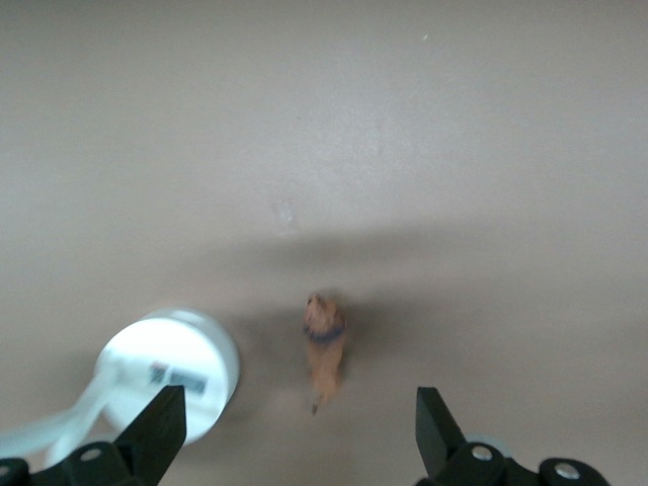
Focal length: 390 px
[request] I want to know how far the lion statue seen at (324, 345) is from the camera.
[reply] roughly 30.5 cm
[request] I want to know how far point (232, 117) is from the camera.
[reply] roughly 34.2 cm
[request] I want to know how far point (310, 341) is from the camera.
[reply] roughly 30.7 cm
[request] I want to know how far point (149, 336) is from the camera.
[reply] roughly 34.3 cm
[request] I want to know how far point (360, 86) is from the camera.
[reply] roughly 33.4 cm
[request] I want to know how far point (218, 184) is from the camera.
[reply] roughly 35.1 cm
